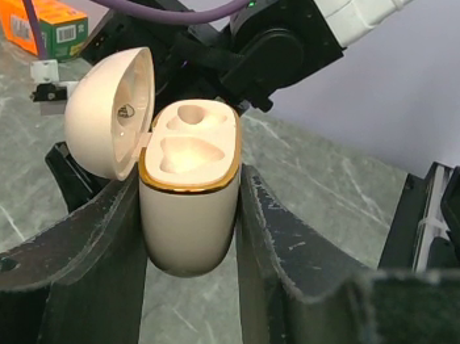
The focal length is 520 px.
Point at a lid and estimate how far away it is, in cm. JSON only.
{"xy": [108, 113], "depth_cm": 11.0}
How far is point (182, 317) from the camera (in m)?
0.440
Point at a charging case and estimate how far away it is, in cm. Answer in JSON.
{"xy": [187, 155], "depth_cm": 12.3}
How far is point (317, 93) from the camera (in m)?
0.801
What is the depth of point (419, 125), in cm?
74.7
